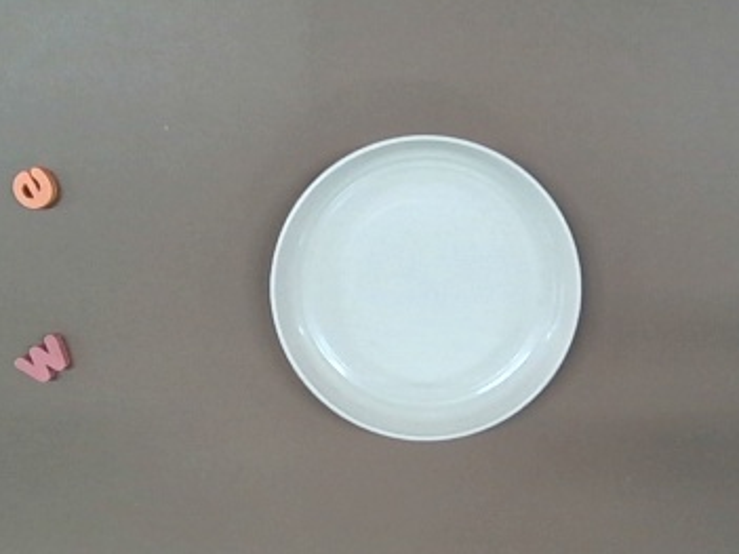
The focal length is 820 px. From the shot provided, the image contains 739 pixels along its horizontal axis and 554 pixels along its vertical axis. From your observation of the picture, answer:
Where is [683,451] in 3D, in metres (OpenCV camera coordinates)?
(0.218, 0.122, 0.547)

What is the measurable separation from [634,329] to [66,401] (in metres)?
0.394

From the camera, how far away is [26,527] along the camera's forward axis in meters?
0.597

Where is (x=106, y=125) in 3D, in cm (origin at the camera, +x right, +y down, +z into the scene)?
(-16.8, -9.7, 54.2)

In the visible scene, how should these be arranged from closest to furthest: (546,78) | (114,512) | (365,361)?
(546,78) < (365,361) < (114,512)

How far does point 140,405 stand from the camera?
574 millimetres

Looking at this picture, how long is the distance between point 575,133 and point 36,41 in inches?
13.66

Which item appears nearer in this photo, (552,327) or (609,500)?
(552,327)

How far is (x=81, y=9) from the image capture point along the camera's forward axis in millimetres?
531

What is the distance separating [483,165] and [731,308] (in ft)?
0.636

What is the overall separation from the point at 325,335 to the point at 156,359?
0.391 ft

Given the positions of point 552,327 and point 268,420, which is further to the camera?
point 268,420

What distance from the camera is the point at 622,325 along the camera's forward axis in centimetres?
53.6

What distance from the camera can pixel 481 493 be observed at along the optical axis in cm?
56.4

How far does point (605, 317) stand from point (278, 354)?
22.2cm

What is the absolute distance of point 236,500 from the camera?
0.580 meters

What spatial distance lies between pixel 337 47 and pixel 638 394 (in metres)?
0.304

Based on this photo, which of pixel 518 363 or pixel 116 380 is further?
pixel 116 380

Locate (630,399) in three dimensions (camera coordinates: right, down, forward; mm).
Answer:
(179, 84, 544)

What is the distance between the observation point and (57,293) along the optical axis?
0.564 m

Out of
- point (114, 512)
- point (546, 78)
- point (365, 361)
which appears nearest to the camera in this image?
point (546, 78)

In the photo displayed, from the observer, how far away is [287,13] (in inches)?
20.52

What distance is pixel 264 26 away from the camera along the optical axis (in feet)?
1.719
